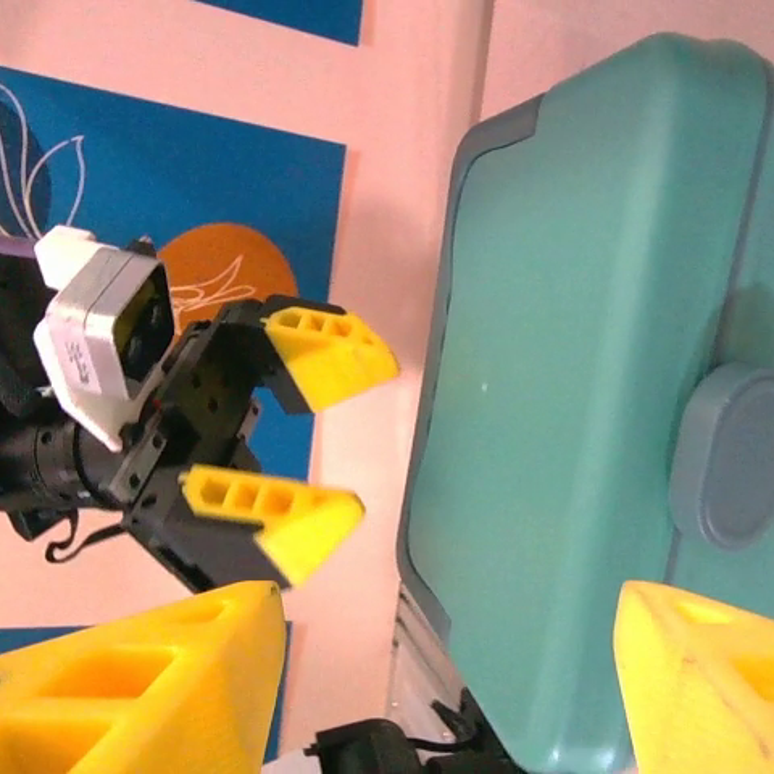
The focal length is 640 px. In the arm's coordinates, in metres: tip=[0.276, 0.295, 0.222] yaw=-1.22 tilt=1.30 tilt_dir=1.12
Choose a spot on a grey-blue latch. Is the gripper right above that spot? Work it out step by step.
Grey-blue latch: at (740, 420)
Spot straight below the gripper: (754, 609)
Offset right in the picture ≈ -0.020 m
Offset up in the picture ≈ 0.044 m
Picture right, in the arm's axes = (cos(yaw), sin(yaw)) = (cos(-1.22), sin(-1.22)) = (0.344, -0.939)
Picture up, in the arm's axes = (-sin(yaw), cos(yaw)) = (0.939, 0.344)
Move = offset right * picture right + offset up * picture up = -0.020 * (0.344, -0.939) + 0.044 * (0.939, 0.344) = (0.034, 0.034) m
Goal = tip + move = (0.276, 0.295) + (0.034, 0.034) = (0.310, 0.329) m
Distance to move = sqrt(0.034^2 + 0.034^2) = 0.048 m
Lined up (within 0.02 m)? 0.048 >= 0.02, so no
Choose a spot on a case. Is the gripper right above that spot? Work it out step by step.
Case: at (697, 326)
Spot straight below the gripper: (754, 609)
Offset right in the picture ≈ -0.022 m
Offset up in the picture ≈ 0.067 m
Picture right, in the arm's axes = (cos(yaw), sin(yaw)) = (cos(-1.22), sin(-1.22)) = (0.344, -0.939)
Picture up, in the arm's axes = (-sin(yaw), cos(yaw)) = (0.939, 0.344)
Move = offset right * picture right + offset up * picture up = -0.022 * (0.344, -0.939) + 0.067 * (0.939, 0.344) = (0.055, 0.044) m
Goal = tip + move = (0.276, 0.295) + (0.055, 0.044) = (0.331, 0.339) m
Distance to move = sqrt(0.055^2 + 0.044^2) = 0.070 m
Lined up (within 0.02 m)? 0.070 >= 0.02, so no
